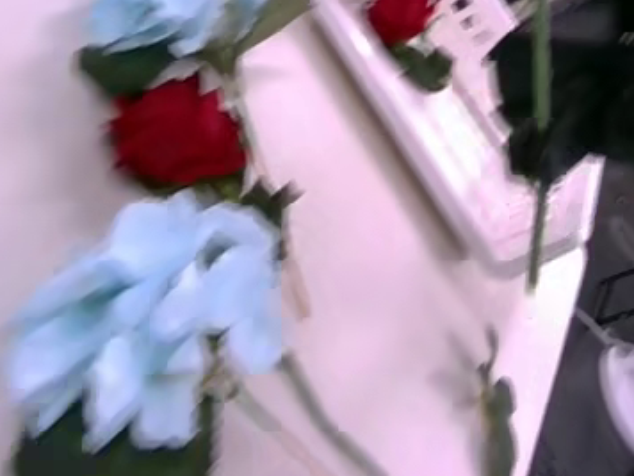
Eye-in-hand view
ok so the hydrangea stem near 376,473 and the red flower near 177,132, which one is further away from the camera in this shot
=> hydrangea stem
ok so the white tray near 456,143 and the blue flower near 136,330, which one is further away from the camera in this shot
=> white tray
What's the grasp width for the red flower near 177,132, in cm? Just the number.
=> 7.7
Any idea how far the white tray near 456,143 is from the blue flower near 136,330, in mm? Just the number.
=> 597
